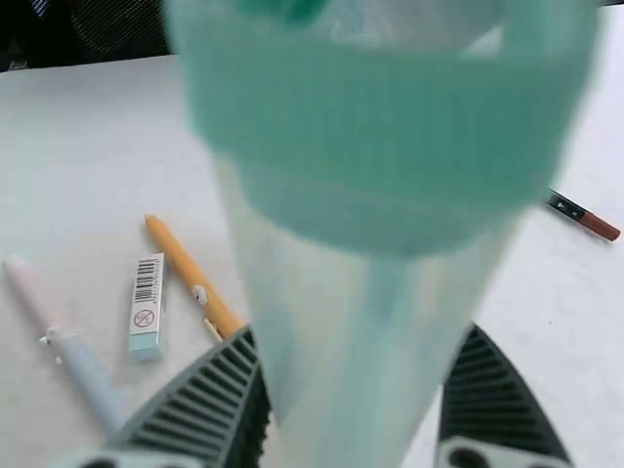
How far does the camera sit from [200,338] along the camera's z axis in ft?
0.780

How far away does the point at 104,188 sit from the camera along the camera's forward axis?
11.98 inches

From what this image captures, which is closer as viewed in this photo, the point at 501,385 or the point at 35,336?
the point at 501,385

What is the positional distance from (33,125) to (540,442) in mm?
389

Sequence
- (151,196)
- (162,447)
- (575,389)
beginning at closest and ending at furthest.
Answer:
(162,447), (575,389), (151,196)

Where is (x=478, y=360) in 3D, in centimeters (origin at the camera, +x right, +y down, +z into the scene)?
(3.7, 2.8, 9.8)

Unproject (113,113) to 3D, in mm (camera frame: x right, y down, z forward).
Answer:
(-156, -95, 351)

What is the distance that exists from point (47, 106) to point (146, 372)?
25.4 cm

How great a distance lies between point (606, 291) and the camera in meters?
0.249

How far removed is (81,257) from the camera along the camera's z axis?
10.62 inches

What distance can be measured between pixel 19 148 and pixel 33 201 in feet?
0.197

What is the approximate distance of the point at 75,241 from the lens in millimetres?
277

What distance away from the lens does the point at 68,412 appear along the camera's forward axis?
212 mm

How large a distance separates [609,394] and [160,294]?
0.236 meters

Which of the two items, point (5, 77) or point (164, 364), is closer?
point (164, 364)

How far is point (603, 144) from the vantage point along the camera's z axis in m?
0.324

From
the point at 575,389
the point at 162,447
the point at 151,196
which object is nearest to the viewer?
the point at 162,447

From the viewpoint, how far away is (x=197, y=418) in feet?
0.291

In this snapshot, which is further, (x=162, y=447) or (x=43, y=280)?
(x=43, y=280)

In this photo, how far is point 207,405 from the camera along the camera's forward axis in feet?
0.300

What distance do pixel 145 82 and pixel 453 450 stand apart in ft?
1.232

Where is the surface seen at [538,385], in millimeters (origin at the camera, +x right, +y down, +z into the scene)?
(112, 75, 219)

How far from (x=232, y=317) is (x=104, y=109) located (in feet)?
0.721
